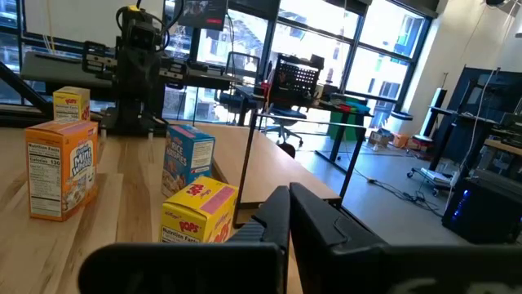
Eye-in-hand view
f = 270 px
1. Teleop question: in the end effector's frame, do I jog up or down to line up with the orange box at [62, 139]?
down
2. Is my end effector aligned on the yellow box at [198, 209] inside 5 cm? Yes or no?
no
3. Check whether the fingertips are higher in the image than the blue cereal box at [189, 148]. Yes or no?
no
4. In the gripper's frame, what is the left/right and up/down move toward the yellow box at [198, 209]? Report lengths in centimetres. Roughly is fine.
left by 7 cm, down by 7 cm
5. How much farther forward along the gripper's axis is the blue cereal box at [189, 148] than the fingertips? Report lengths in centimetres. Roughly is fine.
about 27 cm
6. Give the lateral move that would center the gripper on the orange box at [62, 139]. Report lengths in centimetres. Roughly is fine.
left by 25 cm
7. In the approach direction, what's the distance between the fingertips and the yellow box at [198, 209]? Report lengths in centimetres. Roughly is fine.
about 9 cm
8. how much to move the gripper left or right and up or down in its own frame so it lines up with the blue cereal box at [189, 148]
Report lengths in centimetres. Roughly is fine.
left by 12 cm, down by 8 cm
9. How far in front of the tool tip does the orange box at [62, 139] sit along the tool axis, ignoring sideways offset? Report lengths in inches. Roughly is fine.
about 8 in
